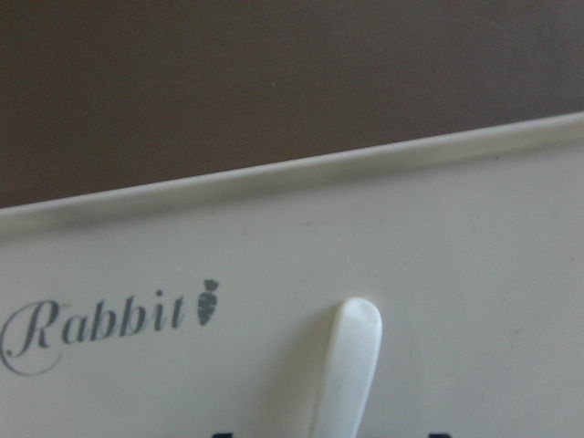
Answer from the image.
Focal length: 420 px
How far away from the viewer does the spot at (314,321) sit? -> It's 15.6 centimeters away.
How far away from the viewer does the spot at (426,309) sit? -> It's 15.4 centimeters away.
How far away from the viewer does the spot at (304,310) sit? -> It's 15.6 centimeters away.
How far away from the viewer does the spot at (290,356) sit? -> It's 15.7 centimeters away.
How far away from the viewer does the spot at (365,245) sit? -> It's 15.4 centimeters away.
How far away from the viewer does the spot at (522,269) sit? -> It's 15.2 centimeters away.
